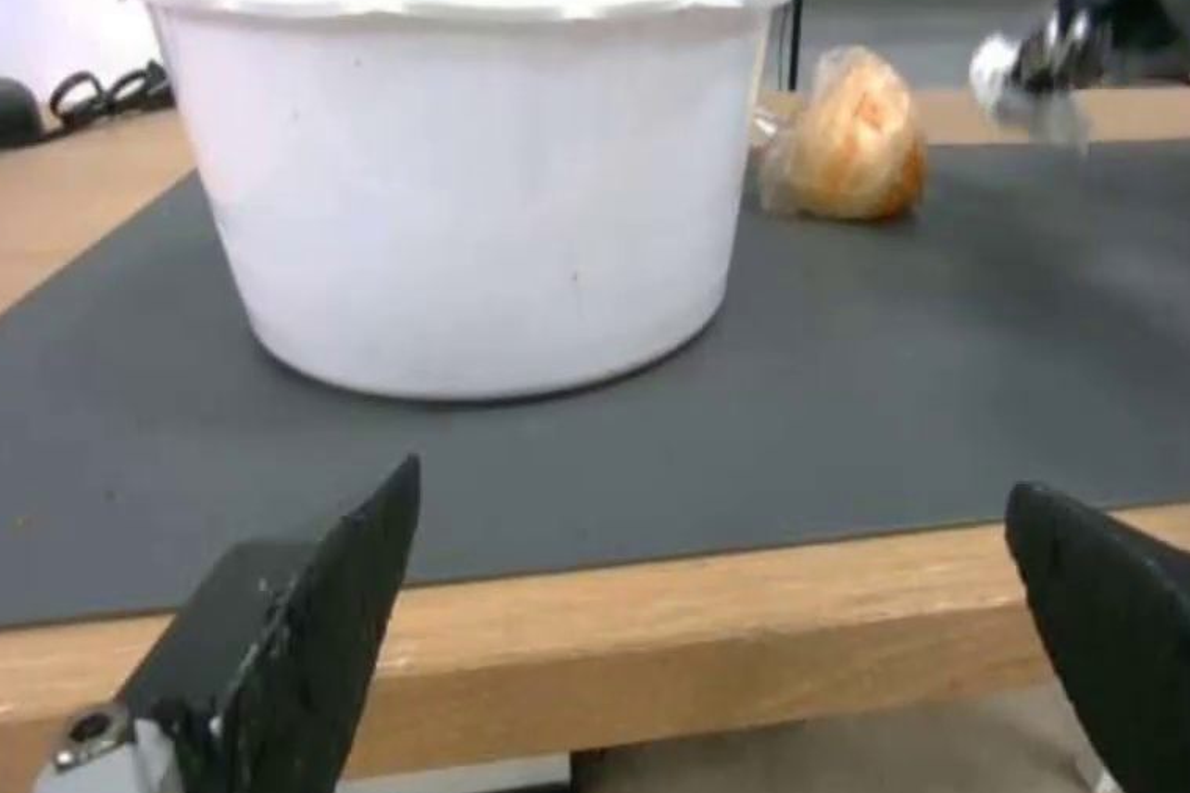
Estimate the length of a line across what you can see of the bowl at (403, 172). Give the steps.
Physical size ~ 18.2 cm
Edge pixels: (196, 162), (741, 190)
Apparent size = sqrt((741 - 196)**2 + (190 - 162)**2) = 546 px
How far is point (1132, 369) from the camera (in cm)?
29.1
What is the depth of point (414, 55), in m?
0.20
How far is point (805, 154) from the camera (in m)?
0.40
